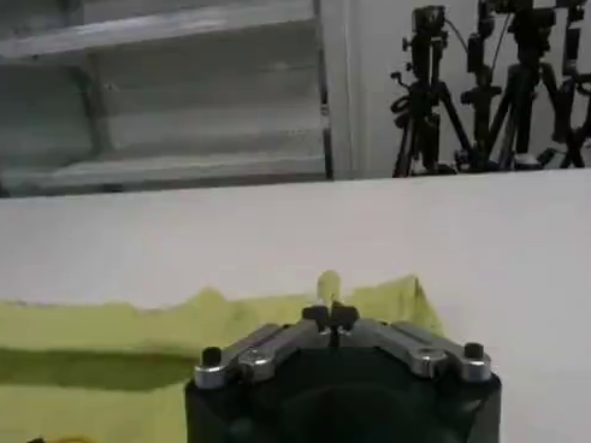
As for the shirt at pixel 76,337 and pixel 421,193, the farther away is pixel 421,193.
As for pixel 151,83 and pixel 124,372, the farther away is pixel 151,83.
As for pixel 74,214 and pixel 108,176, the farther away is pixel 108,176.
As for pixel 43,365 and pixel 484,130, the farther away is pixel 484,130.
Going straight from the shirt at pixel 76,337 to pixel 484,130 covers 104.8 centimetres.
Between pixel 151,83 and pixel 43,365, the distance is 134.5 centimetres.
Pixel 108,176 and pixel 421,193 sit about 97.3 centimetres from each other.
